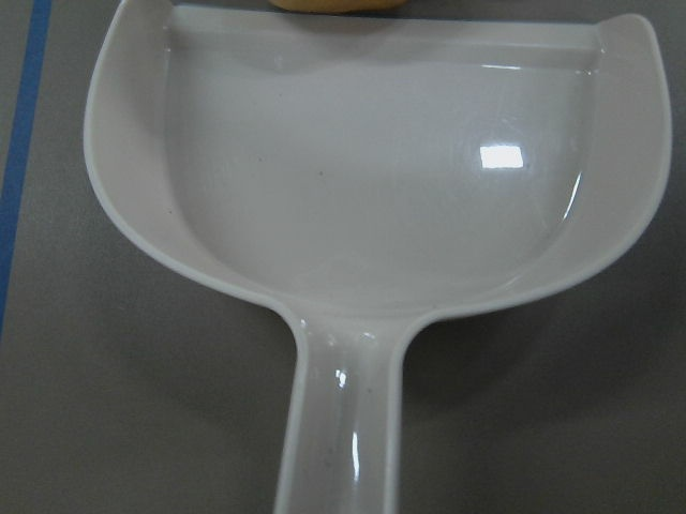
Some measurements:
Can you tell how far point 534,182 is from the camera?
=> about 22.5 centimeters
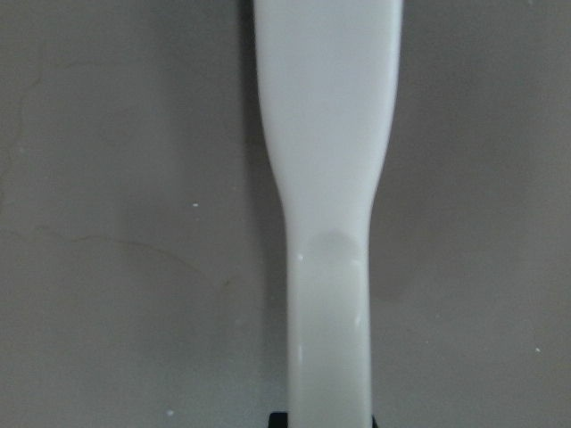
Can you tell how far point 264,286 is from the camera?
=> about 18.4 centimeters
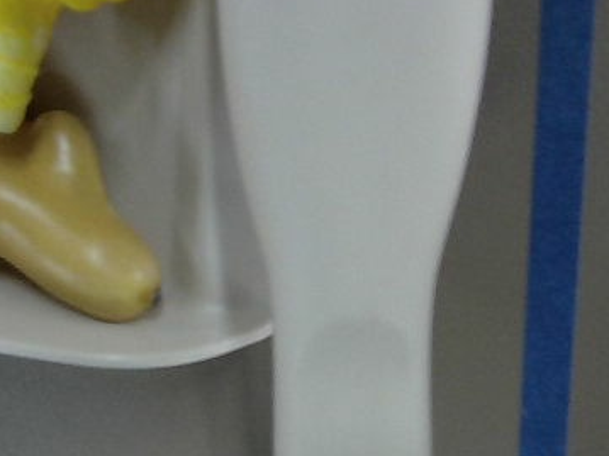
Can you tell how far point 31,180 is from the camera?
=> about 16.6 centimeters
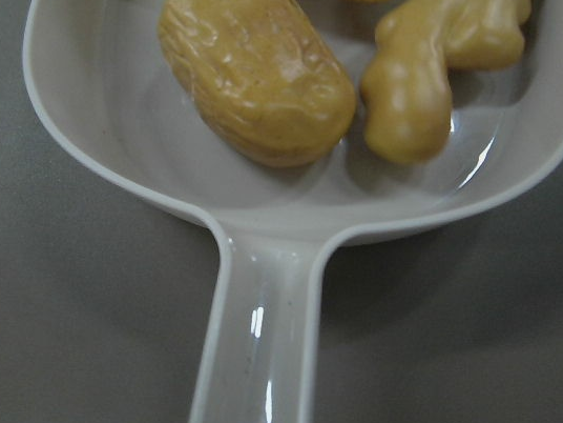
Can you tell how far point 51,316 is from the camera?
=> about 20.6 centimeters
